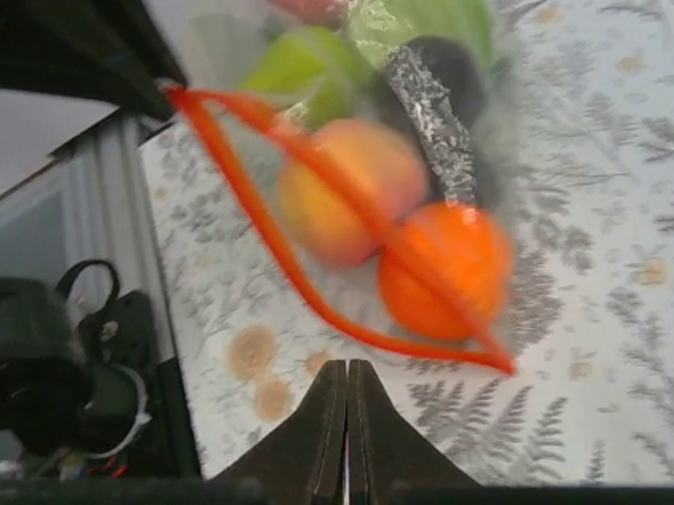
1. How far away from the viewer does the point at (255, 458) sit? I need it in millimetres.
85 millimetres
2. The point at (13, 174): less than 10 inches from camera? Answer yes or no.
no
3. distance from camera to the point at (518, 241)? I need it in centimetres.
39 centimetres
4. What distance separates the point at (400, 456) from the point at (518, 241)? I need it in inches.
13 inches
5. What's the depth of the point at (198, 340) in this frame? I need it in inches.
18 inches
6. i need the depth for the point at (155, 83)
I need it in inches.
10 inches
